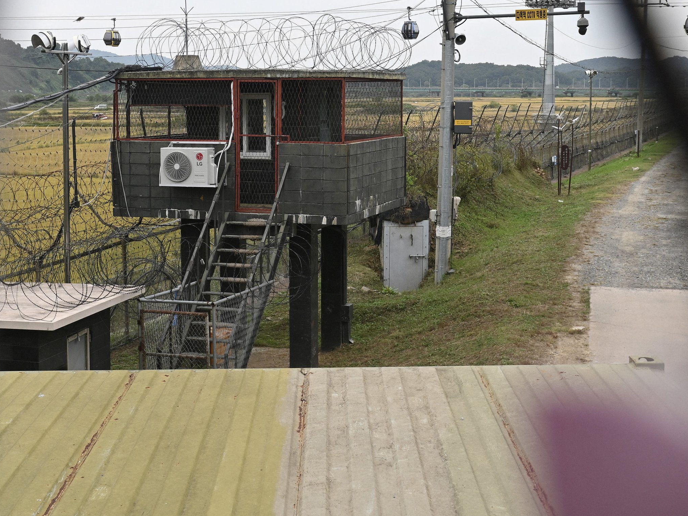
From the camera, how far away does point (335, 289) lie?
47.8ft

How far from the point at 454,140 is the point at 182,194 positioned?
6.86 meters

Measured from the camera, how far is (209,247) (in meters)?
12.8

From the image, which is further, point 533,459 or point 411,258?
point 411,258

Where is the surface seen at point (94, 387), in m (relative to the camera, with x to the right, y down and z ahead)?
(-1.08, 0.57, 4.34)

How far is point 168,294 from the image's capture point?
11297mm

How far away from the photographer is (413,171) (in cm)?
2341

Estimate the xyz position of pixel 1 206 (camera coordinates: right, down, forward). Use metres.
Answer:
(-0.25, -0.04, 0.76)

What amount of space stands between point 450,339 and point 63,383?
898 cm

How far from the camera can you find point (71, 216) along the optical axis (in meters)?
14.2

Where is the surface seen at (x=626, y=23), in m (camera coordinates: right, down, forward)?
(0.14, -0.11, 0.46)

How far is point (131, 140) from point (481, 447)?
31.9 ft

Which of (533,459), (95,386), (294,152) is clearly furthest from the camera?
(294,152)

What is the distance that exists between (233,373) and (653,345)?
12.7 ft

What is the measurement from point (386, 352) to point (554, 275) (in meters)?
2.63

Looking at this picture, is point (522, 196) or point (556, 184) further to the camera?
point (522, 196)

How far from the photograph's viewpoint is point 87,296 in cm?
993

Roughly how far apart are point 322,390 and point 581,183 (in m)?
2.38

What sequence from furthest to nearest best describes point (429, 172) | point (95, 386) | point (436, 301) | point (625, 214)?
point (429, 172)
point (436, 301)
point (95, 386)
point (625, 214)

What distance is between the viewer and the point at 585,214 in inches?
89.3

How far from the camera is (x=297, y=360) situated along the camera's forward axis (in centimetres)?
1268

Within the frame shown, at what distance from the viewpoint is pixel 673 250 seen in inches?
21.1

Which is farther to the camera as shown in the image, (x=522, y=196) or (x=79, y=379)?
(x=522, y=196)
